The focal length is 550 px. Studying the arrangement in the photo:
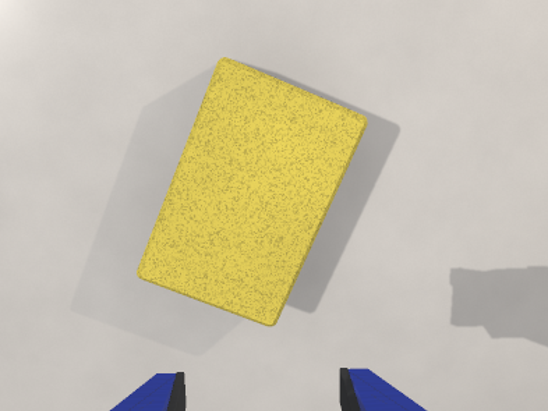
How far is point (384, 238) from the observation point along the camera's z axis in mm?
284

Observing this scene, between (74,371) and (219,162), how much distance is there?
15.0 cm

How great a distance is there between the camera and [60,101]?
0.260 m

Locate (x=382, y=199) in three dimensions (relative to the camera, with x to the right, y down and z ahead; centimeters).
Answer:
(5.5, -0.3, 27.9)

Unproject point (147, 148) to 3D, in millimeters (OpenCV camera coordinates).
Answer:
(-63, -28, 267)

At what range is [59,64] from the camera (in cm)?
25.6

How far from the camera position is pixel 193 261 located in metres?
0.246

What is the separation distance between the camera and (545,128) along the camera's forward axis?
0.274 m

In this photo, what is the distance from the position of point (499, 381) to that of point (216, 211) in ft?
0.620

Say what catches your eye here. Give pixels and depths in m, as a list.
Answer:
- sponge (250, 192): 0.239 m

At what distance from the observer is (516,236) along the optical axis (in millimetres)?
287

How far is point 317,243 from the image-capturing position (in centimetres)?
28.3

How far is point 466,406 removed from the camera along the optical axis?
12.24 inches
